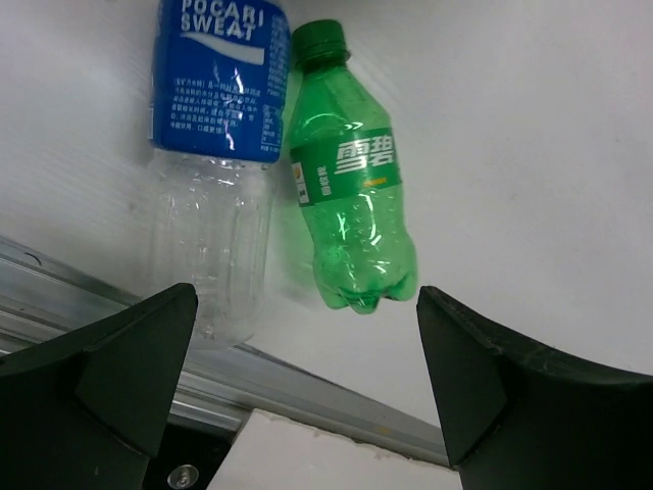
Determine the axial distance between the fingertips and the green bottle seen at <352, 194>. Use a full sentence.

The along-axis distance from the fingertips to the green bottle seen at <352, 194> works out to 7.6 cm.

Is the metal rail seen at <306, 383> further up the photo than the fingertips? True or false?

False.

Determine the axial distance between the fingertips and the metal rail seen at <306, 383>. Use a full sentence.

The along-axis distance from the fingertips to the metal rail seen at <306, 383> works out to 3.1 cm.

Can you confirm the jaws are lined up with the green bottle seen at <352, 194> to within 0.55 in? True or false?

False

